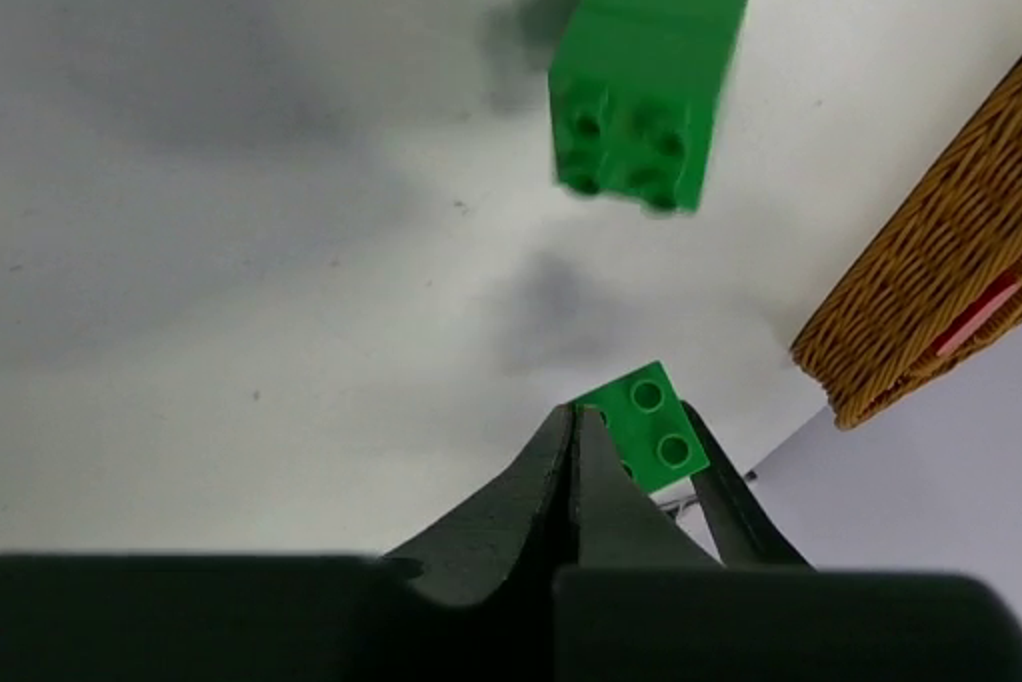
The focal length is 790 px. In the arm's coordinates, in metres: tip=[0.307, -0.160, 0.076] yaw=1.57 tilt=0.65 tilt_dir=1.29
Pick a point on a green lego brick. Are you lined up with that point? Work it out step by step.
Green lego brick: at (645, 417)
Spot straight below the gripper: (401, 182)
Error right in the image: about 0.025 m
Error up in the image: about -0.048 m
Image right, in the arm's axes = (cos(yaw), sin(yaw)) = (cos(1.57), sin(1.57)) = (0.001, 1.000)
Image up, in the arm's axes = (-sin(yaw), cos(yaw)) = (-1.000, 0.001)
Move = error right * image right + error up * image up = 0.025 * (0.001, 1.000) + (-0.048) * (-1.000, 0.001) = (0.048, 0.025) m
Goal = tip + move = (0.307, -0.160) + (0.048, 0.025) = (0.355, -0.135) m
Length of the move = sqrt(0.048^2 + 0.025^2) = 0.054 m
Lined up (within 0.02 m)? 0.054 >= 0.02, so no
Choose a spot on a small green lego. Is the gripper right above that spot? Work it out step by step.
Small green lego: at (651, 37)
Spot straight below the gripper: (401, 182)
Error right in the image: about 0.044 m
Error up in the image: about 0.041 m
Image right, in the arm's axes = (cos(yaw), sin(yaw)) = (cos(1.57), sin(1.57)) = (0.001, 1.000)
Image up, in the arm's axes = (-sin(yaw), cos(yaw)) = (-1.000, 0.001)
Move = error right * image right + error up * image up = 0.044 * (0.001, 1.000) + 0.041 * (-1.000, 0.001) = (-0.041, 0.044) m
Goal = tip + move = (0.307, -0.160) + (-0.041, 0.044) = (0.266, -0.116) m
Length of the move = sqrt((-0.041)^2 + 0.044^2) = 0.060 m
Lined up (within 0.02 m)? 0.060 >= 0.02, so no
